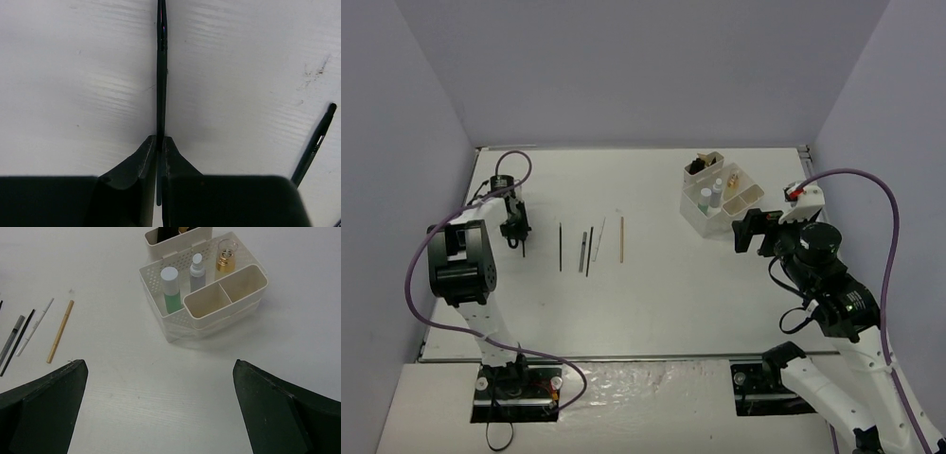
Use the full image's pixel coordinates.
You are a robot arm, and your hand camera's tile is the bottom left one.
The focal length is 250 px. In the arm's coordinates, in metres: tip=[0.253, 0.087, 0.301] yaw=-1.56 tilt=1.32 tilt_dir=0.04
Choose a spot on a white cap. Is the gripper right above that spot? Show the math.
White cap: pixel (170, 288)
Spot straight below the gripper: (182, 422)
Offset right in the image ≈ -0.008 m
Offset up in the image ≈ 0.210 m
Image right, in the arm's axes = (cos(yaw), sin(yaw)) = (cos(-1.56), sin(-1.56)) = (0.011, -1.000)
Image up, in the arm's axes = (-sin(yaw), cos(yaw)) = (1.000, 0.011)
Move = offset right * image right + offset up * image up = -0.008 * (0.011, -1.000) + 0.210 * (1.000, 0.011) = (0.210, 0.010) m
New position = tip + move = (0.253, 0.087) + (0.210, 0.010) = (0.463, 0.097) m
Length of the move = sqrt(0.210^2 + 0.010^2) = 0.210 m
Lined up (within 0.02 m)? 0.210 >= 0.02, so no
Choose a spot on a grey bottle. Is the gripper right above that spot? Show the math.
Grey bottle: pixel (197, 273)
Spot straight below the gripper: (182, 422)
Offset right in the image ≈ 0.042 m
Offset up in the image ≈ 0.250 m
Image right, in the arm's axes = (cos(yaw), sin(yaw)) = (cos(-1.56), sin(-1.56)) = (0.011, -1.000)
Image up, in the arm's axes = (-sin(yaw), cos(yaw)) = (1.000, 0.011)
Move = offset right * image right + offset up * image up = 0.042 * (0.011, -1.000) + 0.250 * (1.000, 0.011) = (0.250, -0.039) m
New position = tip + move = (0.253, 0.087) + (0.250, -0.039) = (0.503, 0.048) m
Length of the move = sqrt(0.250^2 + (-0.039)^2) = 0.253 m
Lined up (within 0.02 m)? 0.253 >= 0.02, so no
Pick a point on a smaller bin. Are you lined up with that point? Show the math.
Smaller bin: pixel (201, 231)
Spot straight below the gripper: (182, 422)
Offset right in the image ≈ 0.052 m
Offset up in the image ≈ 0.310 m
Image right, in the arm's axes = (cos(yaw), sin(yaw)) = (cos(-1.56), sin(-1.56)) = (0.011, -1.000)
Image up, in the arm's axes = (-sin(yaw), cos(yaw)) = (1.000, 0.011)
Move = offset right * image right + offset up * image up = 0.052 * (0.011, -1.000) + 0.310 * (1.000, 0.011) = (0.311, -0.049) m
New position = tip + move = (0.253, 0.087) + (0.311, -0.049) = (0.564, 0.038) m
Length of the move = sqrt(0.311^2 + (-0.049)^2) = 0.315 m
Lined up (within 0.02 m)? 0.315 >= 0.02, so no
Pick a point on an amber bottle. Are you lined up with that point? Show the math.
Amber bottle: pixel (225, 257)
Spot straight below the gripper: (182, 422)
Offset right in the image ≈ 0.093 m
Offset up in the image ≈ 0.269 m
Image right, in the arm's axes = (cos(yaw), sin(yaw)) = (cos(-1.56), sin(-1.56)) = (0.011, -1.000)
Image up, in the arm's axes = (-sin(yaw), cos(yaw)) = (1.000, 0.011)
Move = offset right * image right + offset up * image up = 0.093 * (0.011, -1.000) + 0.269 * (1.000, 0.011) = (0.270, -0.090) m
New position = tip + move = (0.253, 0.087) + (0.270, -0.090) = (0.523, -0.003) m
Length of the move = sqrt(0.270^2 + (-0.090)^2) = 0.285 m
Lined up (within 0.02 m)? 0.285 >= 0.02, so no
